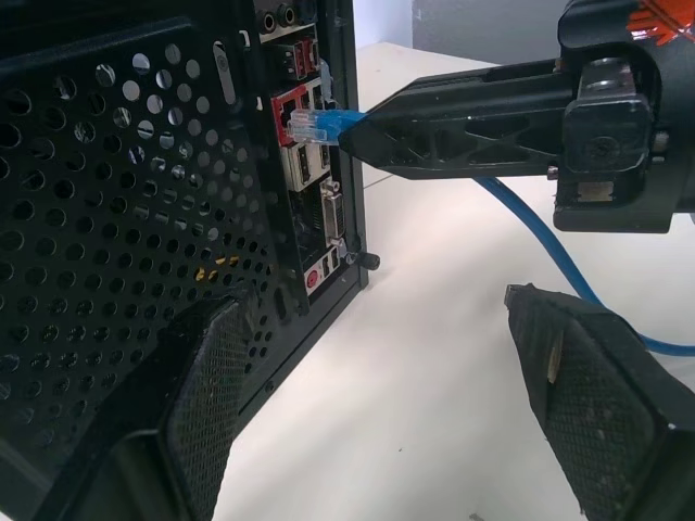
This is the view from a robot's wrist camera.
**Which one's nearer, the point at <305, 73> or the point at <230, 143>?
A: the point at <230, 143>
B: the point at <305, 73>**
A

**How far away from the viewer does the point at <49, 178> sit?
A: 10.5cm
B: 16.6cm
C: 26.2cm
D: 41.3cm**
A

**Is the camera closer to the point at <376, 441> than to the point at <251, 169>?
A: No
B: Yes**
A

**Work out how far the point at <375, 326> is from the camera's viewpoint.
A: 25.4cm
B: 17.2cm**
A

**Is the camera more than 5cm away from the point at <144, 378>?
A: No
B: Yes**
B

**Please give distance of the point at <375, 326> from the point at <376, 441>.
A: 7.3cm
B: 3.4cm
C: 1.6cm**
A

